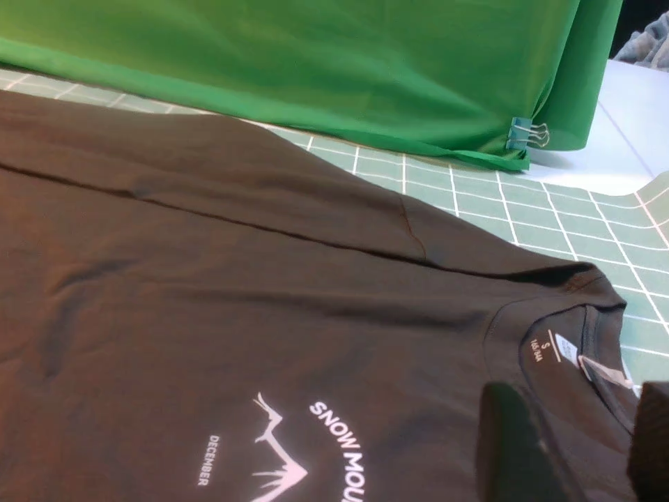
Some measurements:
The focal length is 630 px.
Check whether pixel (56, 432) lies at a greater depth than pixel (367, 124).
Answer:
no
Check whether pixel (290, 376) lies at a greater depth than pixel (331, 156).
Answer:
no
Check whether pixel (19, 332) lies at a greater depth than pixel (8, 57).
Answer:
no
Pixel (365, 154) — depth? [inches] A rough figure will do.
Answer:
About 24 inches.
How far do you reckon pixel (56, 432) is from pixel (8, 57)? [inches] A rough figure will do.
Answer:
Somewhere around 20 inches.
